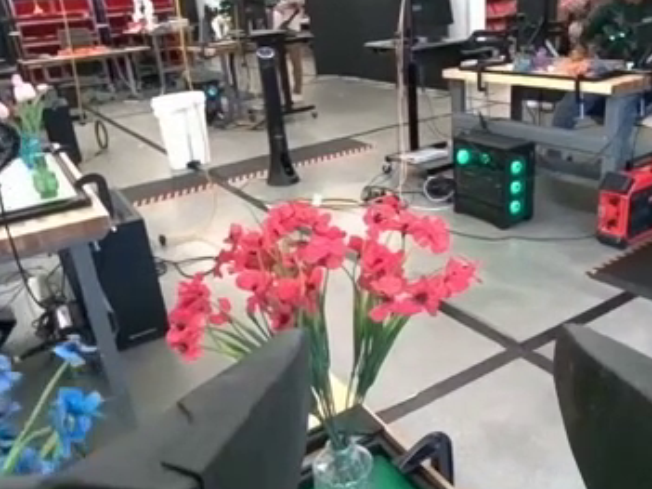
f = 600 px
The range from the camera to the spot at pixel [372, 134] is 5.30 meters.
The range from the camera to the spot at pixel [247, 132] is 5.81 meters.
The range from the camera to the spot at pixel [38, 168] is 2.14 meters.
